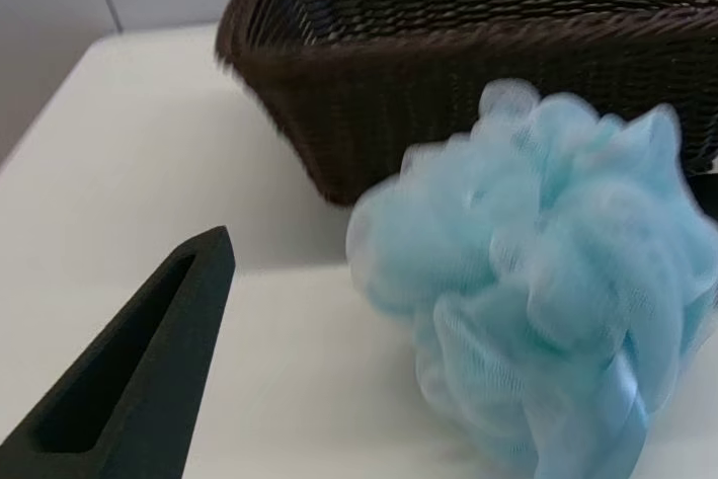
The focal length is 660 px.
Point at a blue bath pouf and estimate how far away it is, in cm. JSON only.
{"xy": [540, 295], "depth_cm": 21.1}
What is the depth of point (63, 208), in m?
0.41
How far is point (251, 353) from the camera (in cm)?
31.6
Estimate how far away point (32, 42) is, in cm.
57.9
